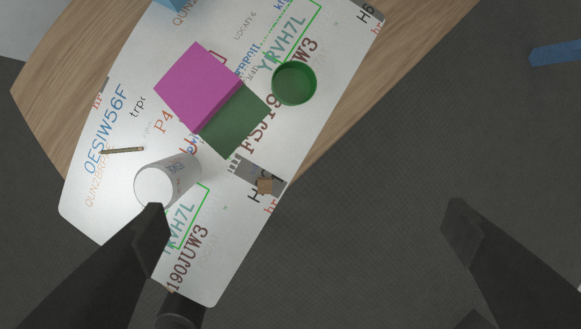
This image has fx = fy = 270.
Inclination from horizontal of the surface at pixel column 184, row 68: 21 deg
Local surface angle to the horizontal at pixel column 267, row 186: 0 deg
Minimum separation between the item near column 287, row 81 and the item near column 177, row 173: 5.7 inches
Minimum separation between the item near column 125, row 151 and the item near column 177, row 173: 1.9 inches
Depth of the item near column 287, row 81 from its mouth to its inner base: 1.4 inches
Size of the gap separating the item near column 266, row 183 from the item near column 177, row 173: 3.3 inches
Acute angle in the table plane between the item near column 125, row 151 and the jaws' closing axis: 2 deg
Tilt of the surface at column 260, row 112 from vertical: 90 deg
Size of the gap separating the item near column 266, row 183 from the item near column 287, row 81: 4.2 inches
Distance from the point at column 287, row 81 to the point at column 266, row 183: 6.0 inches
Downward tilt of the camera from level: 80 deg
